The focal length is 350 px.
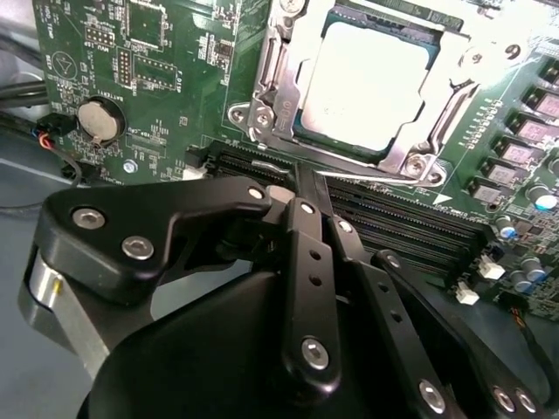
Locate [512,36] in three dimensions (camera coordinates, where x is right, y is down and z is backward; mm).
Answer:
(83, -61, -121)

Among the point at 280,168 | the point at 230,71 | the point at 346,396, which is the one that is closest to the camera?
the point at 346,396

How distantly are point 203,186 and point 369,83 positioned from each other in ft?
0.25

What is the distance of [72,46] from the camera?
154 mm

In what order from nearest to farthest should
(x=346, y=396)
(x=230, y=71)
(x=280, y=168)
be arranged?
1. (x=346, y=396)
2. (x=230, y=71)
3. (x=280, y=168)

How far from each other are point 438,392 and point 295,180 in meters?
0.09

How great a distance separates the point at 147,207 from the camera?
83 millimetres

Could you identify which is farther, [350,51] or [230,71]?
[230,71]

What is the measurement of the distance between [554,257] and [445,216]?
0.06 meters

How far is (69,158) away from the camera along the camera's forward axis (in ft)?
0.56

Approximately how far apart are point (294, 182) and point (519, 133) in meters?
0.09

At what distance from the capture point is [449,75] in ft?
0.42

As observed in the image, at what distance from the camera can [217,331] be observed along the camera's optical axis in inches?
2.63

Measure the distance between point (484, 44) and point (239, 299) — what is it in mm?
122

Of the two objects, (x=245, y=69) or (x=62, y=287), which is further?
(x=245, y=69)

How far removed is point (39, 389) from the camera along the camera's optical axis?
4.53 inches

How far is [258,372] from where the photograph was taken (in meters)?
0.06

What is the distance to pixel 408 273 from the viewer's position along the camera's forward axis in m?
0.11

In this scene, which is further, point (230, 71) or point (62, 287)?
point (230, 71)

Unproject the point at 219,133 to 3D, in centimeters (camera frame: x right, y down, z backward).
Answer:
(-2.8, -3.6, -16.5)

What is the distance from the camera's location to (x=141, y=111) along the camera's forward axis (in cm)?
16.6

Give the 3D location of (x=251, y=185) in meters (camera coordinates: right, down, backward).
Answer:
(-0.009, -0.007, -0.114)
